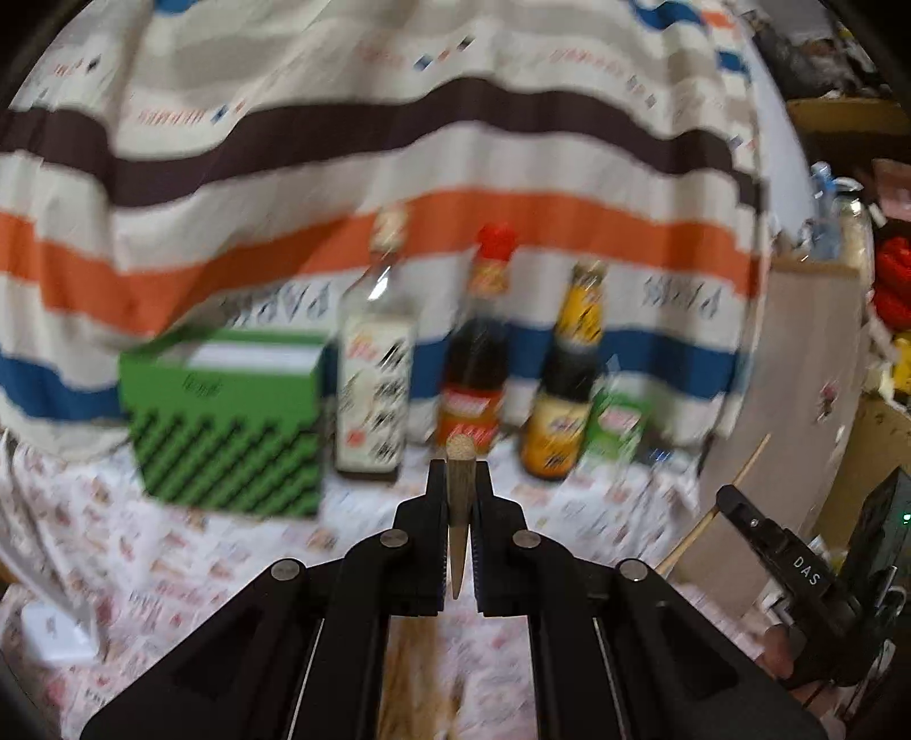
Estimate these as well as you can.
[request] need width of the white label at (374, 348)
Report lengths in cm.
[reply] 6.1
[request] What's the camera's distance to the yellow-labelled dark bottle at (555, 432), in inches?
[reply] 13.9
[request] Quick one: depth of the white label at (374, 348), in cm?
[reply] 28.3
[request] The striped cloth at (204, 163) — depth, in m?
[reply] 0.199
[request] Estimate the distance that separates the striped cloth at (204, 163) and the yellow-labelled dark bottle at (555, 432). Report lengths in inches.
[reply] 16.9
